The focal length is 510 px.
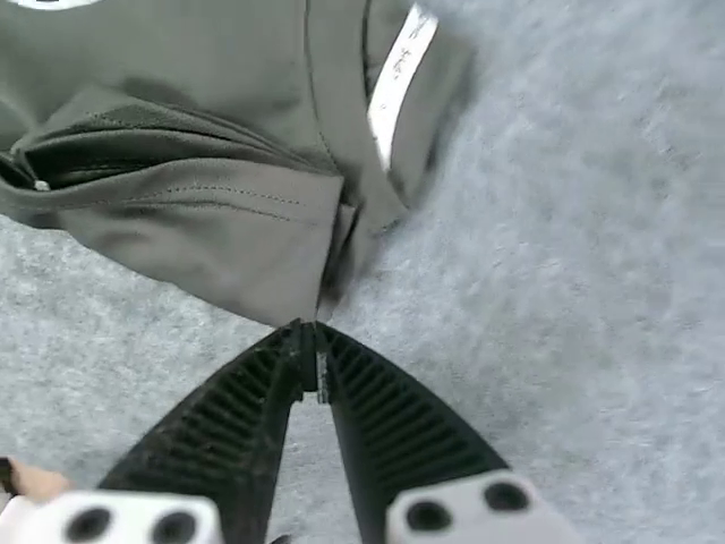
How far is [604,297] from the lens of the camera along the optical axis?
0.227m

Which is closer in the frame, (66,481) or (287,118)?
(287,118)

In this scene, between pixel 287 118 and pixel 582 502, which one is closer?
pixel 287 118

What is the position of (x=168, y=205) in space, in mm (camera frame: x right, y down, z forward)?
(-68, -21, 186)

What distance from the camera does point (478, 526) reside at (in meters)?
0.071

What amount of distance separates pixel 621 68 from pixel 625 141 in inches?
1.08

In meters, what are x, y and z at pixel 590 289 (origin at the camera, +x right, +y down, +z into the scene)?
(0.102, 0.011, 0.225)

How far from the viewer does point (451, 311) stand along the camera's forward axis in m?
0.228

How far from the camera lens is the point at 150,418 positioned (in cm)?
24.7

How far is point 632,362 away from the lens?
0.787ft

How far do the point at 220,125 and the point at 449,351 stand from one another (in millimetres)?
138

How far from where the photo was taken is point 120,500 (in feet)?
0.244

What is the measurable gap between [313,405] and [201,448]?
161 mm

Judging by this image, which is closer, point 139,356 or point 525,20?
point 525,20

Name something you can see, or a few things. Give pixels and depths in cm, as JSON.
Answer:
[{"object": "white neck label", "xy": [399, 67], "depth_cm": 18.6}]

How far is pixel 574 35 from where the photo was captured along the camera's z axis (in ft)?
0.619

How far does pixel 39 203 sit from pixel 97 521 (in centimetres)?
13.0

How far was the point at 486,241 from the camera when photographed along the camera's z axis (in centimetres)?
21.6
